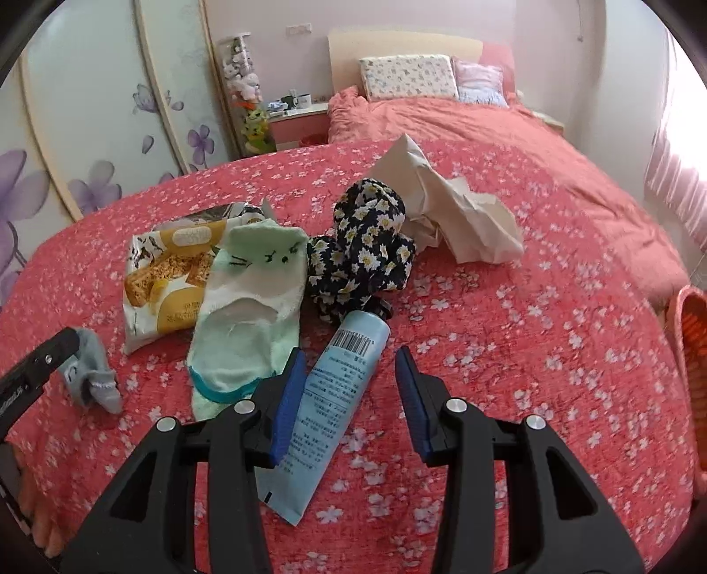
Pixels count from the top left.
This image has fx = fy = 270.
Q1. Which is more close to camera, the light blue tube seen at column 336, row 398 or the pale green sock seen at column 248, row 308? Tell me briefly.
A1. Going with the light blue tube.

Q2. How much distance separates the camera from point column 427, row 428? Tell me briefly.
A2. 6.7 centimetres from the camera.

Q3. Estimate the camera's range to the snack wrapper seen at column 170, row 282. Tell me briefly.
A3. The depth is 14.7 centimetres.

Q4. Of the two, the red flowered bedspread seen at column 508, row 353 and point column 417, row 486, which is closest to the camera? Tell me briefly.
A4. That would be point column 417, row 486.

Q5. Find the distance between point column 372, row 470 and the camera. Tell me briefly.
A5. Close to 10.0 centimetres.

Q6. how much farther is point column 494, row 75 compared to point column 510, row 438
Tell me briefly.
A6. About 132.4 centimetres further away.

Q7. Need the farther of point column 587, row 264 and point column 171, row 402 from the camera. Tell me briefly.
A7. Point column 587, row 264, by depth.

